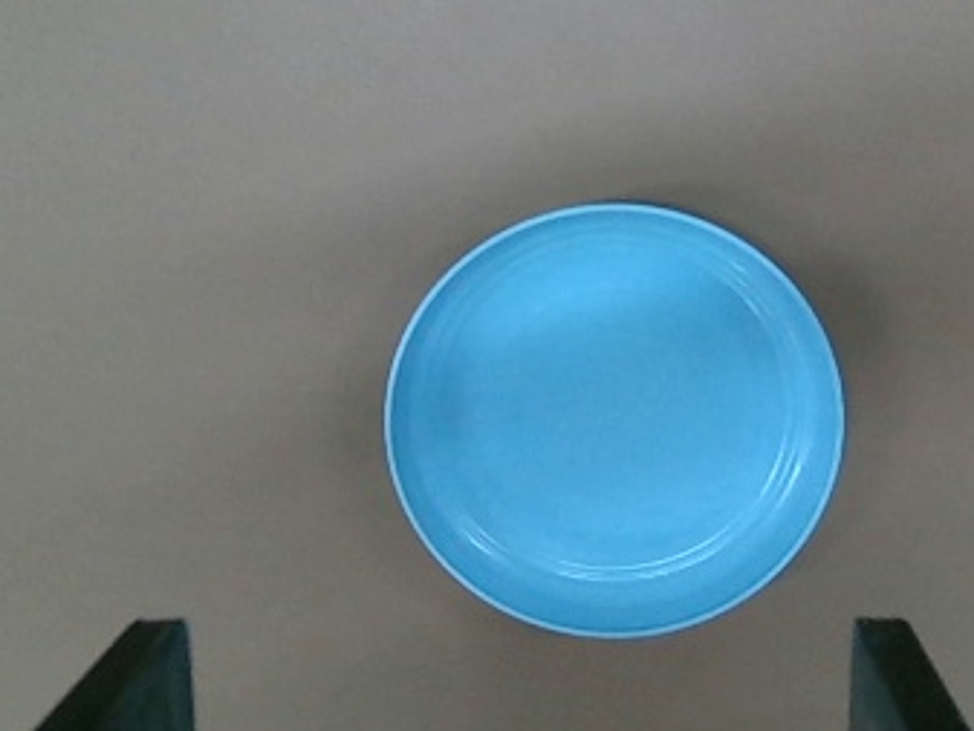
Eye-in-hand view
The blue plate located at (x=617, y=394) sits thirteen inches from the gripper's fingertips.
